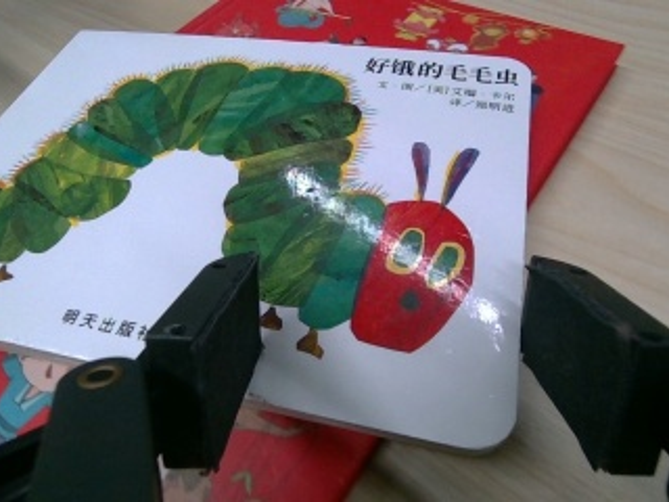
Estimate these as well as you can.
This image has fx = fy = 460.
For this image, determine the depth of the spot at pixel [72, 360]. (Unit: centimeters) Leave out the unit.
9.7
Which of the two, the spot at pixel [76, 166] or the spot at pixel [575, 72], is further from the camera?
spot at pixel [575, 72]
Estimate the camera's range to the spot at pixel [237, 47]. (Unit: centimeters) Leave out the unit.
17.1
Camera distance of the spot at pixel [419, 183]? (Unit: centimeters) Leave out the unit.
11.5
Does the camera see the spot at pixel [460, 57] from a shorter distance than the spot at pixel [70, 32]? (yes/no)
yes
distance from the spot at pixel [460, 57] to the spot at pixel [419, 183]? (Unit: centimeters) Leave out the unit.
7.1
